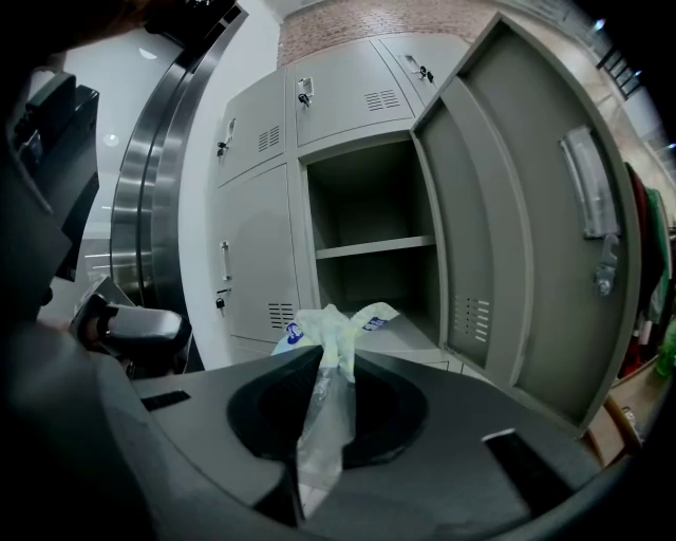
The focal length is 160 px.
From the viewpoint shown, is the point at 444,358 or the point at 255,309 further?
the point at 255,309

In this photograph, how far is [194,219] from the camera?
389 mm

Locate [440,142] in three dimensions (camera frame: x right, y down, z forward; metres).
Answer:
(0.170, -0.207, 0.189)

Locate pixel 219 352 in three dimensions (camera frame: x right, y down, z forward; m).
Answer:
(-0.381, 0.272, 0.415)

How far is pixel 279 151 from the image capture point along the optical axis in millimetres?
325

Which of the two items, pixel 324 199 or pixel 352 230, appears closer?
pixel 324 199

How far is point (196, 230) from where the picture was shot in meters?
0.397

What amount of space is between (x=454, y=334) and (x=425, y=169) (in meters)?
0.301

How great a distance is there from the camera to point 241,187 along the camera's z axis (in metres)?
0.367

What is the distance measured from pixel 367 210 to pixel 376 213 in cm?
4.4

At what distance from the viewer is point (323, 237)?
507mm

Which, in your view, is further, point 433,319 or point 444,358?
point 433,319

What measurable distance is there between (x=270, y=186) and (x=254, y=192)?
5.6 centimetres

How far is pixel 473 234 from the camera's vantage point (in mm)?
180

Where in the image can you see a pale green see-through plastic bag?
[335,322]

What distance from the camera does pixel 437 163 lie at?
0.217 meters

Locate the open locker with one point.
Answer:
(371, 227)

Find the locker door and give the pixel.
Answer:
[532,232]

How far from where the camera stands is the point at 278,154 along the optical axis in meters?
0.326

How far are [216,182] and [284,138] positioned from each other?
0.277 meters
